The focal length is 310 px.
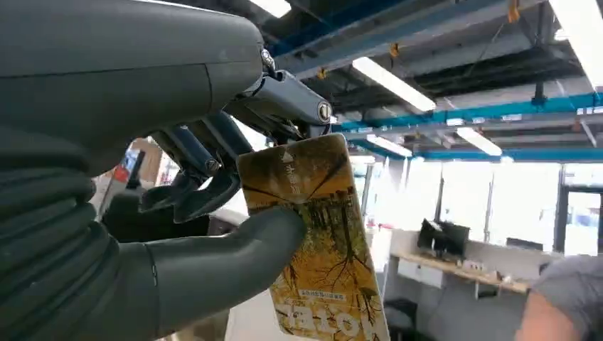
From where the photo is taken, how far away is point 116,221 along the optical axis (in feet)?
1.966

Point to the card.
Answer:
(320,242)

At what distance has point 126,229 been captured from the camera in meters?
0.607
